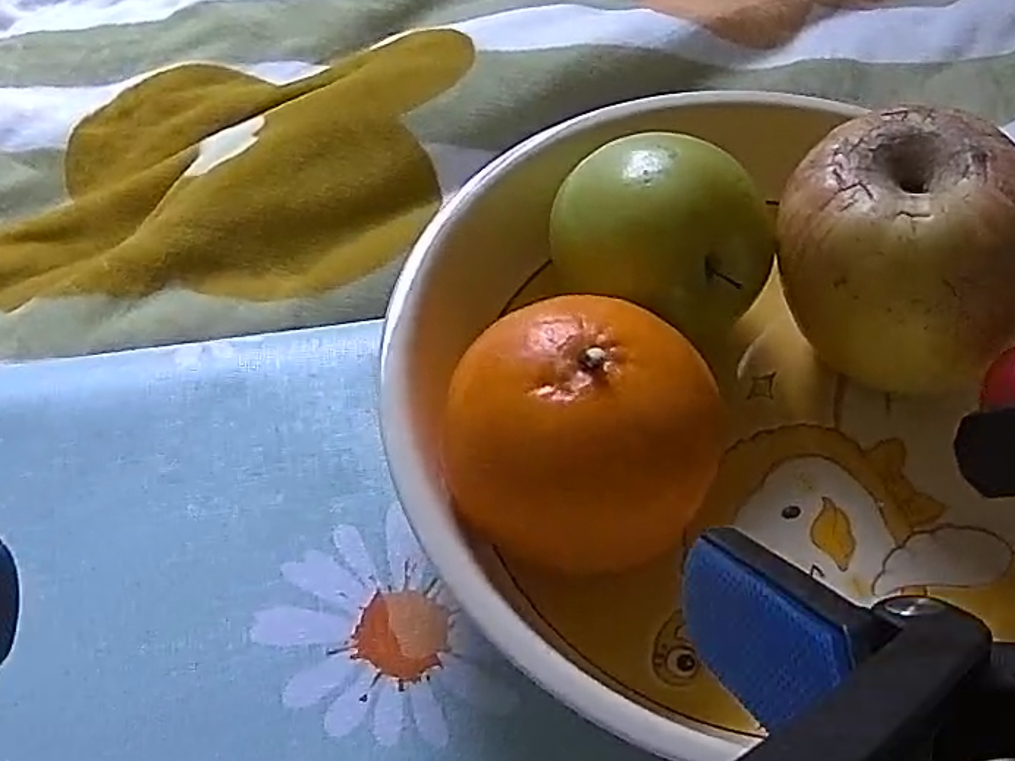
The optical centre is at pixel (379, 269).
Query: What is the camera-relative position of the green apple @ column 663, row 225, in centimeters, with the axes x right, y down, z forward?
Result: (7.4, -1.7, 24.9)
